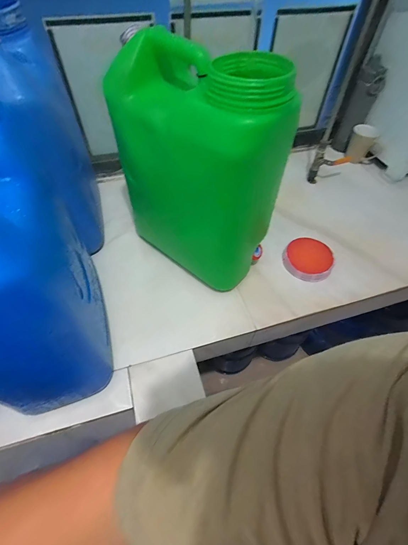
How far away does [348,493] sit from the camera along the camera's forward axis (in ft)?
0.45

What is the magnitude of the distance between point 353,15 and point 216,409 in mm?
1005

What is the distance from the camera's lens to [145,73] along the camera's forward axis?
442 millimetres

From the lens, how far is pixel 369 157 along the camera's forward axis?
36.86 inches

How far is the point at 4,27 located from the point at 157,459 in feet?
2.26

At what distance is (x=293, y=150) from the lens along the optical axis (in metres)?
1.03

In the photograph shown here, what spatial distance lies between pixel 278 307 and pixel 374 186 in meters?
0.59

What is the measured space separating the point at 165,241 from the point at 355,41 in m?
0.67

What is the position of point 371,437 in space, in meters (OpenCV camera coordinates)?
(0.082, 0.081, 0.138)

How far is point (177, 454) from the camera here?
7.30 inches

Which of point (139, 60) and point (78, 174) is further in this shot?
point (78, 174)

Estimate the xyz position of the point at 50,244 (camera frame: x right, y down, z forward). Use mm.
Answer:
(-207, -38, 377)

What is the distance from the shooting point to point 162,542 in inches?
6.72

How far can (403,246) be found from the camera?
1.02m

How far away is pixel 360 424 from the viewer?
0.468 ft

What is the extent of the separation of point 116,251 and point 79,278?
344mm

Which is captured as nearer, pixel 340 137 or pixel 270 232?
pixel 270 232

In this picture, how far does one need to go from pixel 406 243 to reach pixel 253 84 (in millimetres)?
957

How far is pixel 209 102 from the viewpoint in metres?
0.36

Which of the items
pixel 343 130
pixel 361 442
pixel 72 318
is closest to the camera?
pixel 361 442

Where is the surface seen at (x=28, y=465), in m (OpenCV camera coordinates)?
(-0.410, 0.449, 0.653)

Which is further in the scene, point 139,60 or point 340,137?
point 340,137

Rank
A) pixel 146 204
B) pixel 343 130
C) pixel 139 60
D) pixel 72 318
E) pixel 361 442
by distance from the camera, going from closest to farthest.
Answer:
pixel 361 442
pixel 72 318
pixel 139 60
pixel 146 204
pixel 343 130
